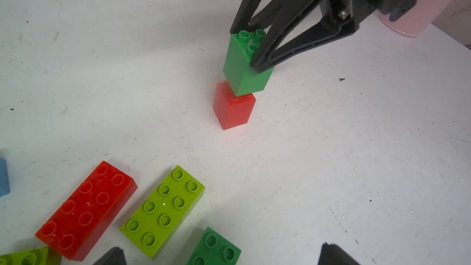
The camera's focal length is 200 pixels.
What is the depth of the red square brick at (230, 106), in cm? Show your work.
Actual size ≈ 4.2 cm
Edges: (213, 100), (250, 115)
Size in pixels = √((250 - 213)² + (115 - 100)²) = 40 px
Depth = focal length × actual size / size in pixels = 200 × 4.2 / 40 = 21.0 cm
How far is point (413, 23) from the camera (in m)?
0.402
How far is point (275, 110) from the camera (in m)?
0.259
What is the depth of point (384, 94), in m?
0.312
